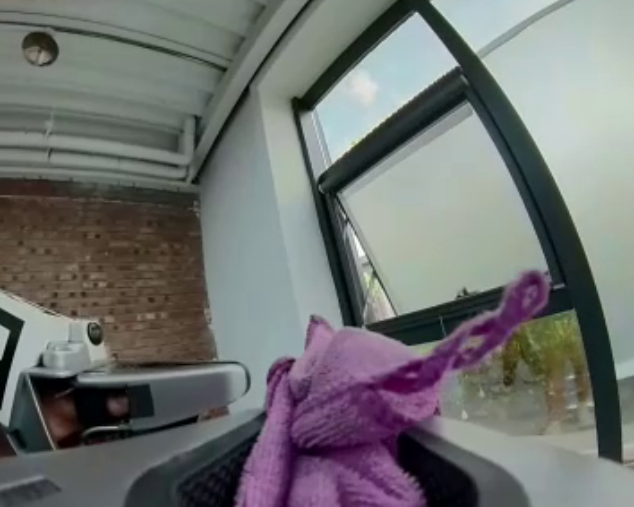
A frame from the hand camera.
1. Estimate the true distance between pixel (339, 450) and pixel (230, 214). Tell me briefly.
A string stretched from pixel (339, 450) to pixel (230, 214) would measure 1.65 metres.
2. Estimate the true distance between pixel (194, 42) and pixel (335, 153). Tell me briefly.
A string stretched from pixel (194, 42) to pixel (335, 153) would measure 1.09 metres.
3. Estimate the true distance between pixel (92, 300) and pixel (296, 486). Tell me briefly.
A string stretched from pixel (92, 300) to pixel (296, 486) would measure 2.01 metres.
